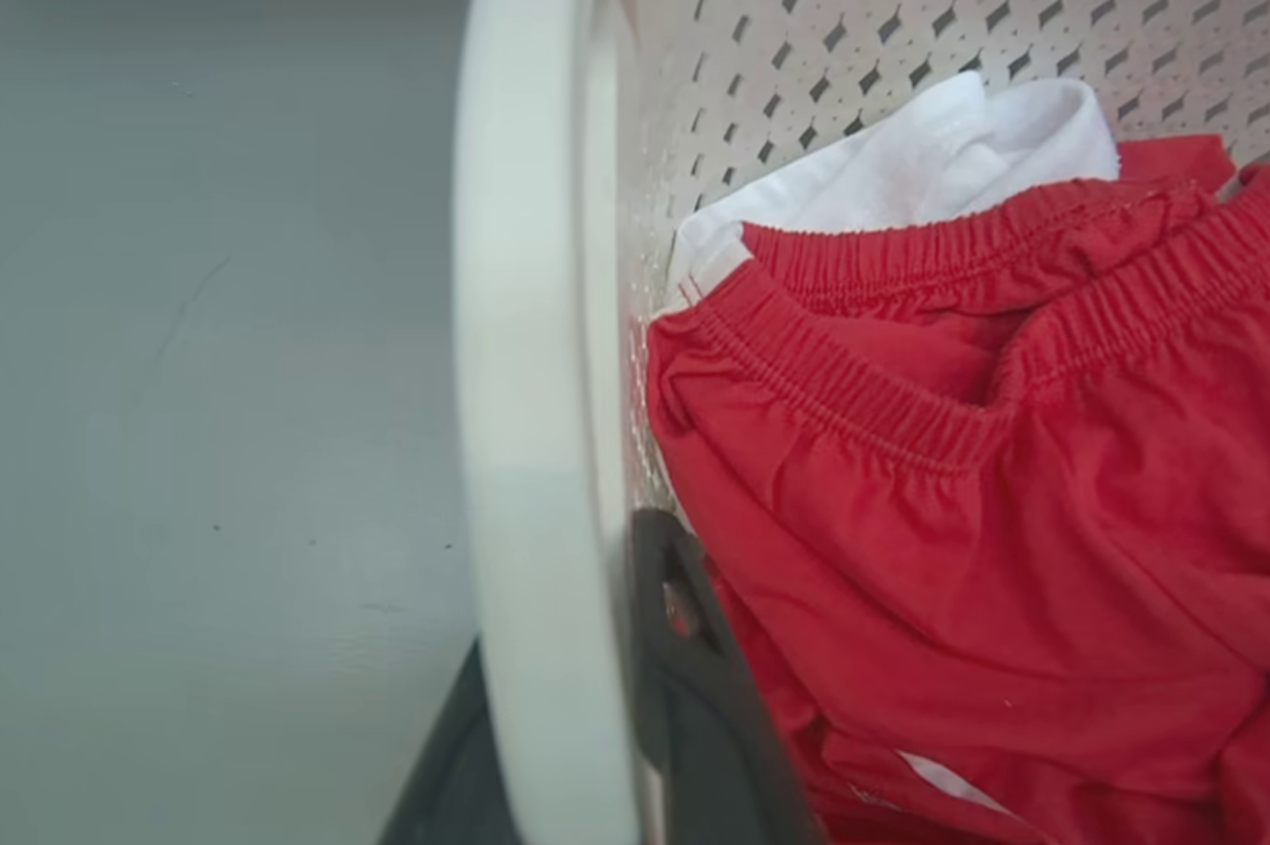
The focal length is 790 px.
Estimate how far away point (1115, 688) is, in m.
0.174
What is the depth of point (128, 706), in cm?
22.1
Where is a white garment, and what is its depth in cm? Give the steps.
Location: (929, 166)
Endpoints: (676, 234), (1099, 108)
Size in pixels = √((1099 − 676)² + (234 − 108)²) = 441 px
Real size ≈ 10.3 cm
Depth = focal length × real size / size in pixels = 790 × 10.3 / 441 = 18.5 cm
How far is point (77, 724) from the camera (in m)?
0.220
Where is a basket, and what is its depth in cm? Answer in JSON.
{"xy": [718, 18], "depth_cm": 14.7}
